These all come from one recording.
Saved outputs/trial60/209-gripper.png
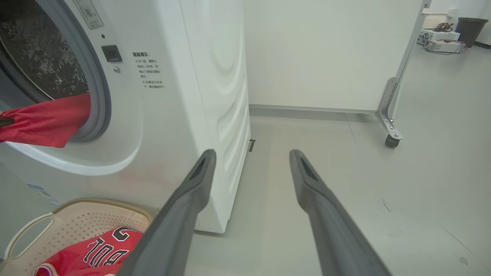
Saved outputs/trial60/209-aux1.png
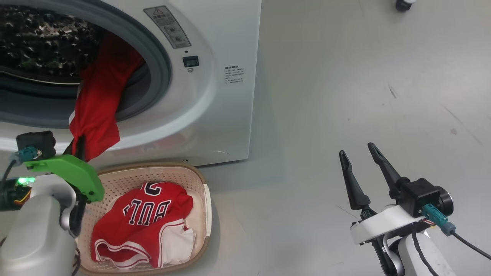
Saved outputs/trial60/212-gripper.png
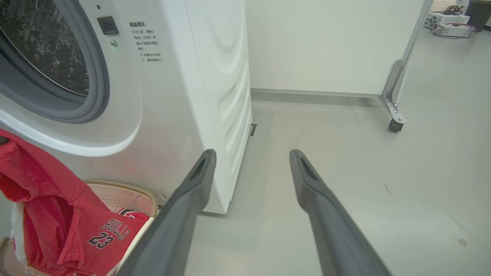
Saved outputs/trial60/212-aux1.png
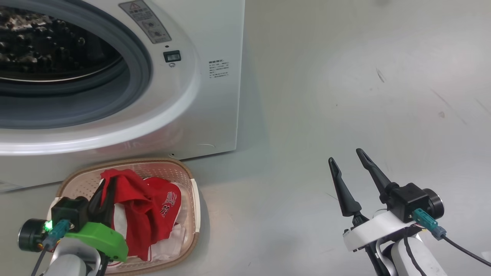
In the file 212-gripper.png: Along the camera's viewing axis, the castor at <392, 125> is 748 mm out.
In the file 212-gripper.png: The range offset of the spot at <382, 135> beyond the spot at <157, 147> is 385 mm.
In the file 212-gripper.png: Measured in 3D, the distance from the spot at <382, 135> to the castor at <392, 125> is 64 mm.
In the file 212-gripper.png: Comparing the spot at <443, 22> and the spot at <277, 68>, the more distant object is the spot at <443, 22>.
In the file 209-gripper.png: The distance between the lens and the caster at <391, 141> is 752 mm.
